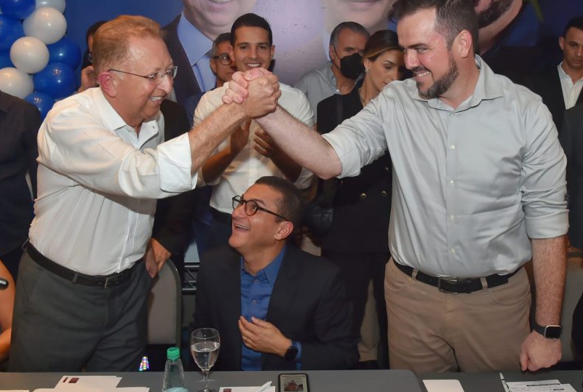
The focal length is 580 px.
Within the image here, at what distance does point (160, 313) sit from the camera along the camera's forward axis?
275cm

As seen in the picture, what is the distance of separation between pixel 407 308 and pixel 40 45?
140 inches

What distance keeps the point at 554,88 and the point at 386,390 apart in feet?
11.8

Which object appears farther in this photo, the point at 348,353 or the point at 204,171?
the point at 204,171

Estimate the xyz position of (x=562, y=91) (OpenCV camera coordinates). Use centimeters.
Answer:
(216, -83, 460)

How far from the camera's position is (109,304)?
2.27 meters

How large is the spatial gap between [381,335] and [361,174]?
1.04 m

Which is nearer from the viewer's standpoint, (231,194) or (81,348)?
(81,348)

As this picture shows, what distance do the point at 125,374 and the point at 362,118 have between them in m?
1.26

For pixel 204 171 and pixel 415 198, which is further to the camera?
pixel 204 171

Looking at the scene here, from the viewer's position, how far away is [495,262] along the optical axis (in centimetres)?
218

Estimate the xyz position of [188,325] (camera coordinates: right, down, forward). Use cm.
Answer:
(-71, 89, 404)

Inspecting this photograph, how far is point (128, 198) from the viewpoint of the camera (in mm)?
2243

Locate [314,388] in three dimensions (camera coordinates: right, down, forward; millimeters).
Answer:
(70, 598, 1816)

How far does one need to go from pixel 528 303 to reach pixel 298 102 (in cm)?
160

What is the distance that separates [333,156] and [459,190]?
479 millimetres

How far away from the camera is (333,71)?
4442mm

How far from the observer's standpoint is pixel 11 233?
3.51m

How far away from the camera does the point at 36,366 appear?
2.23m

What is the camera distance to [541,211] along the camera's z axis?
82.9 inches

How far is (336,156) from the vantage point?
6.95ft
